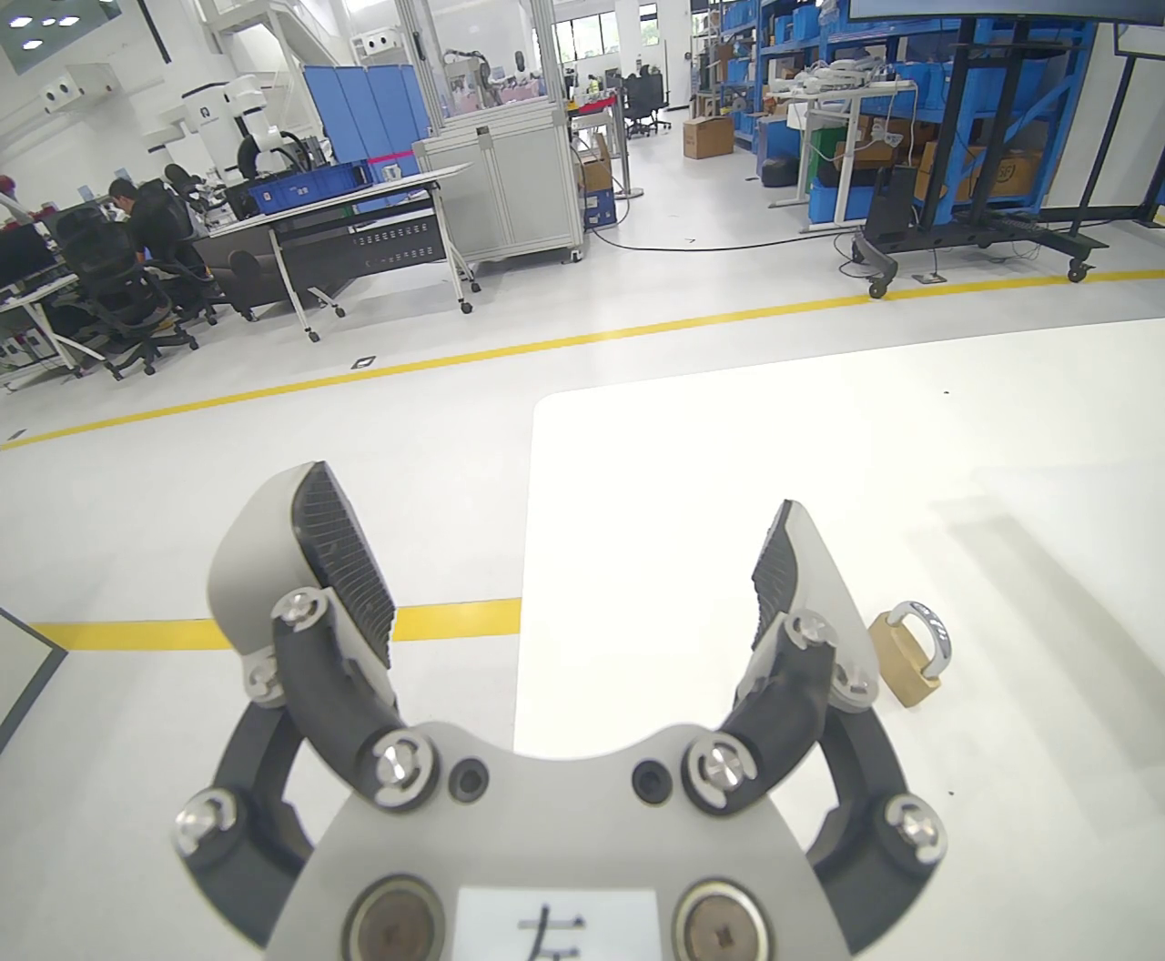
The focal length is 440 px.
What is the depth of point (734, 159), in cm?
432.8
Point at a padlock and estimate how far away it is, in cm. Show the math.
Location: (907, 661)
Endpoints: (896, 606), (930, 694)
Apparent size = √((930 − 896)² + (694 − 606)²) = 94 px
Real size ≈ 4.7 cm
Depth = focal length × real size ÷ apparent size = 440 × 4.7 ÷ 94 = 22.0 cm
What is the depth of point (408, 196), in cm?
236.7
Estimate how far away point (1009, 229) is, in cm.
190.8
